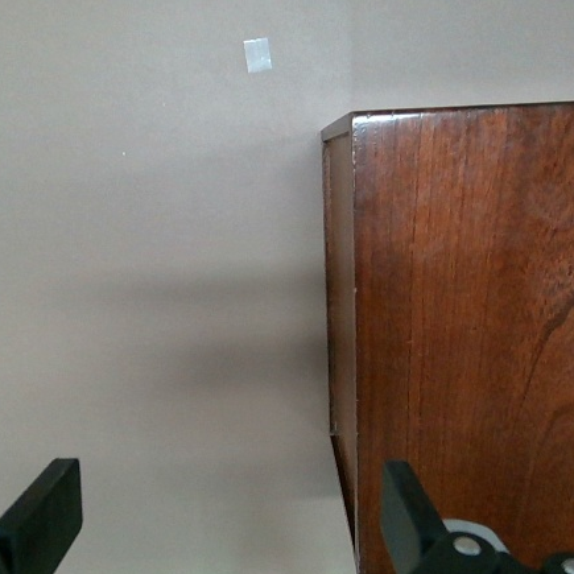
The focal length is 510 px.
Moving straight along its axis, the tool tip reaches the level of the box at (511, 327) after 180 mm.
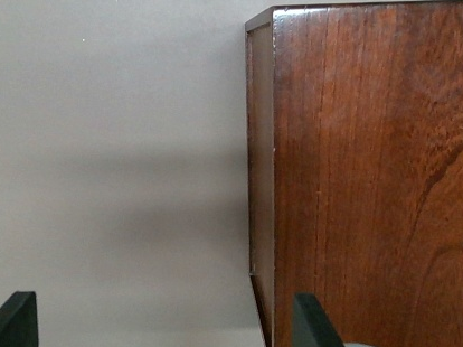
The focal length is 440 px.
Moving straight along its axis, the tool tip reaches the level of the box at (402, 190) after 196 mm.
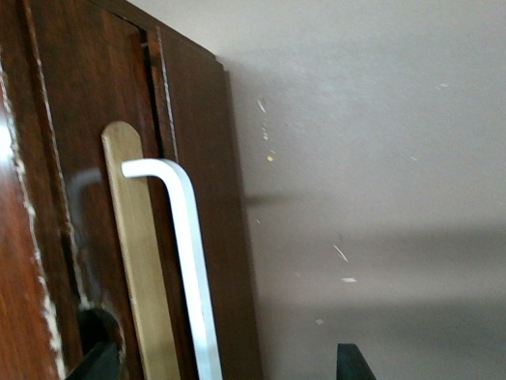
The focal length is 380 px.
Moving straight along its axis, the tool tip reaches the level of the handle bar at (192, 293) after 20 mm.
